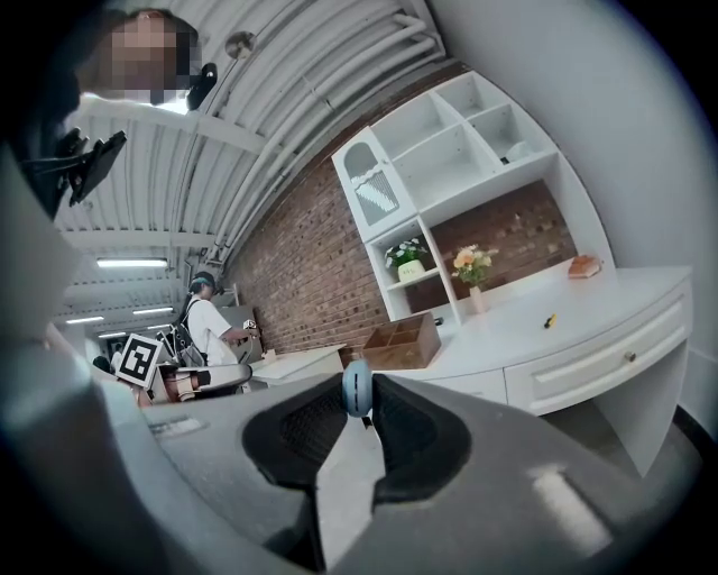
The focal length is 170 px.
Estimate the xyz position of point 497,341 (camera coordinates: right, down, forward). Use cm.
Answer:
(36.1, 14.2, 36.2)

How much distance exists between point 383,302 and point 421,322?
0.65 metres

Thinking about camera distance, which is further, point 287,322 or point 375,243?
point 287,322

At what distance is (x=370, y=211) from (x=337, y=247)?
0.59 m

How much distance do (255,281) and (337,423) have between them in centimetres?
256.1

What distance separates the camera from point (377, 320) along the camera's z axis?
118.0 centimetres

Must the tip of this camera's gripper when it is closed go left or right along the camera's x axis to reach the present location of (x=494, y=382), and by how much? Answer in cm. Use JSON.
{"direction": "right", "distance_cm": 28.8}

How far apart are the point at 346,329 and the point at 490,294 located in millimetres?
1025

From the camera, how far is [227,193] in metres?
1.75

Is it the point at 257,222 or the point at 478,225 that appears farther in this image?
the point at 257,222

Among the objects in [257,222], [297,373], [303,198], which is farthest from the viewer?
[257,222]

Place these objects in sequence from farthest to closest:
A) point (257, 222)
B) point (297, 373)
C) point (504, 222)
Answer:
1. point (257, 222)
2. point (297, 373)
3. point (504, 222)

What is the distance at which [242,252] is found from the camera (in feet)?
7.94

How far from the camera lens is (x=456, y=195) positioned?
23.46 inches

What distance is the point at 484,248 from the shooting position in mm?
790

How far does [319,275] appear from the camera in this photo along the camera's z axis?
146.4cm

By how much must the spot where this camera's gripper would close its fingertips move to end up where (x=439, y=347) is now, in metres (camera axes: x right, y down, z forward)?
(0.250, 0.130, 0.370)

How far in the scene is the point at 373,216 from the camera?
79.3 cm

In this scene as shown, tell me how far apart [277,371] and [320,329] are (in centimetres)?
55.7

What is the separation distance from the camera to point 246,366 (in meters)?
0.21

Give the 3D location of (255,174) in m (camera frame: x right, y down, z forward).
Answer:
(-1.047, -1.135, 1.347)

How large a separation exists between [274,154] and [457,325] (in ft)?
6.85

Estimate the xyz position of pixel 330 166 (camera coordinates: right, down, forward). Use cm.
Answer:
(-27.2, -111.5, 135.0)

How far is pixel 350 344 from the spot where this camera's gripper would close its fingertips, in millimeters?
1279

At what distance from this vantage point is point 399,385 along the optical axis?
85mm

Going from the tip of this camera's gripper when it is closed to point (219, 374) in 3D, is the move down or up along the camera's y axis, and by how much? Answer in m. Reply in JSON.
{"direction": "down", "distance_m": 0.065}

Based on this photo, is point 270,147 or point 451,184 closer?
point 451,184
